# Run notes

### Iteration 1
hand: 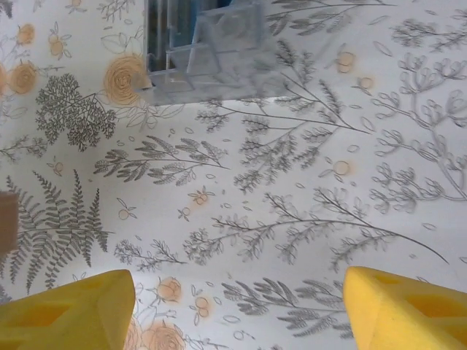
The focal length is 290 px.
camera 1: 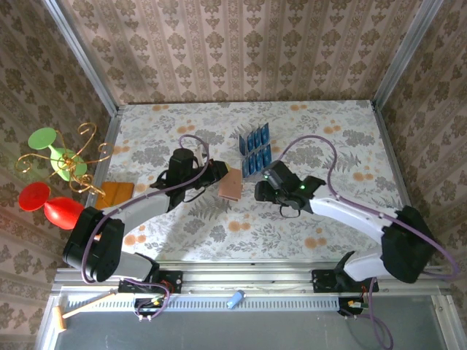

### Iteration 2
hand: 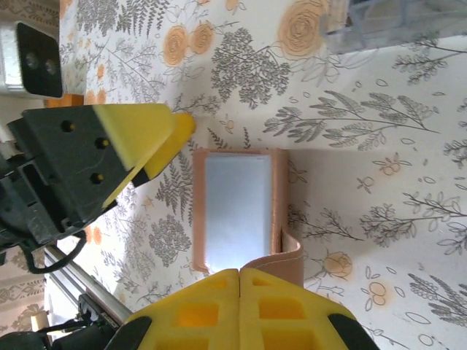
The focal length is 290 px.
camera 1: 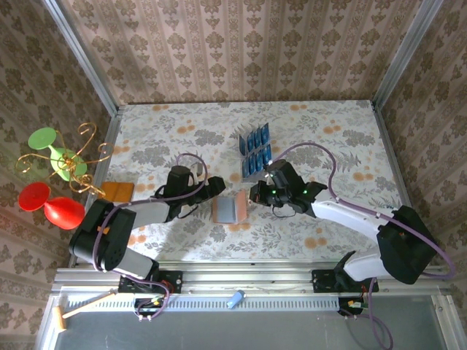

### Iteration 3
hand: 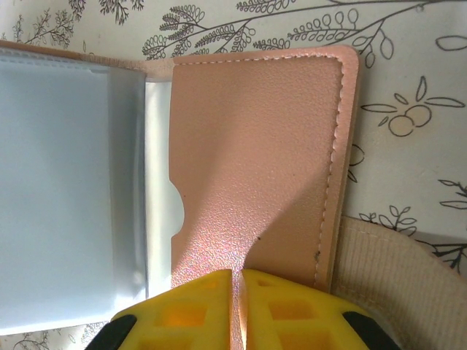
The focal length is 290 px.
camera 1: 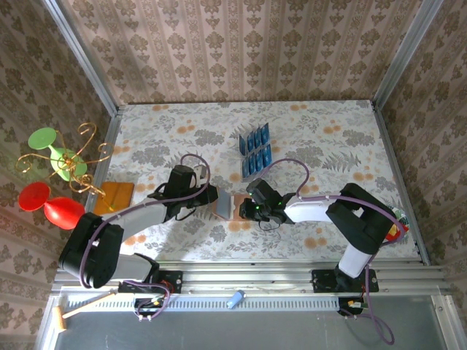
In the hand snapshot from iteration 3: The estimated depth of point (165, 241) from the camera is 108 mm.
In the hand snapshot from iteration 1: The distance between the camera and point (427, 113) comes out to 166 mm.
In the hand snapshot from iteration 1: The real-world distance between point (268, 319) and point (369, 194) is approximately 102 mm.
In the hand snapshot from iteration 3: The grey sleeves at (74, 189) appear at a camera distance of 94 mm.
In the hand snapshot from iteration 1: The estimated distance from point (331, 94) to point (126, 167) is 156 mm.
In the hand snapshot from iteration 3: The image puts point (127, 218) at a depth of 106 mm.
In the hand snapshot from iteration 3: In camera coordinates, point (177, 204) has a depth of 102 mm.
